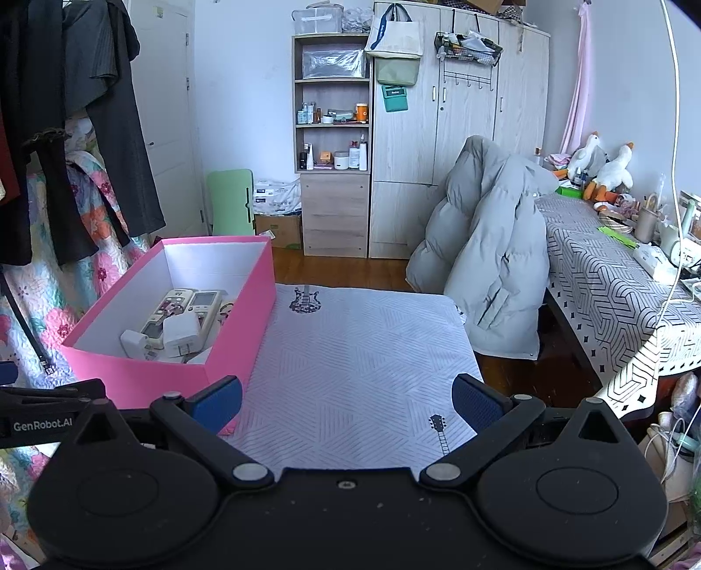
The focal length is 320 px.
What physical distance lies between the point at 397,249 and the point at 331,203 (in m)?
0.55

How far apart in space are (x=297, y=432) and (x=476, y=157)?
0.92 metres

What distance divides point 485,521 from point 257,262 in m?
0.41

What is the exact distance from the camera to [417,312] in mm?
516

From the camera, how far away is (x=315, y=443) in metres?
0.31

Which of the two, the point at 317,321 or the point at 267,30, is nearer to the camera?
the point at 317,321

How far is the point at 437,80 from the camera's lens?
1535 millimetres

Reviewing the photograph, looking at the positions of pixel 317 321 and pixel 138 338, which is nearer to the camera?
pixel 138 338

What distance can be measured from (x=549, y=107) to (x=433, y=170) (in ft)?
3.17

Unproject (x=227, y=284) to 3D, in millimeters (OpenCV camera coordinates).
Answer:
(-203, -34, 530)

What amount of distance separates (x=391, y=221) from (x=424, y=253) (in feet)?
3.46

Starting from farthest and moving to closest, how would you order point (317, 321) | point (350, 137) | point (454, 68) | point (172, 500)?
1. point (350, 137)
2. point (454, 68)
3. point (317, 321)
4. point (172, 500)

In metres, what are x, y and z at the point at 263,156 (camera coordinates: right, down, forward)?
(-0.617, -1.092, 2.182)

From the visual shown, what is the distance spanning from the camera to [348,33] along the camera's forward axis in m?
1.41

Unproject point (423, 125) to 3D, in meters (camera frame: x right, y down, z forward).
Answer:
(0.459, -1.076, 1.722)

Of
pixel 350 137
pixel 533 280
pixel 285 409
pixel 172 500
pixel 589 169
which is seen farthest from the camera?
pixel 350 137

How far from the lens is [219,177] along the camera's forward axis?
89.67 inches

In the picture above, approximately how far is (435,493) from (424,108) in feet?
6.74

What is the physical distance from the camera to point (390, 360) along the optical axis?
0.42 m

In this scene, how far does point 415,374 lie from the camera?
40.1cm

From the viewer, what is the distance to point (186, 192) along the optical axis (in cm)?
207.9

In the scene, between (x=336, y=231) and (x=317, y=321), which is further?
(x=336, y=231)

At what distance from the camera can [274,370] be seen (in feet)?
1.32
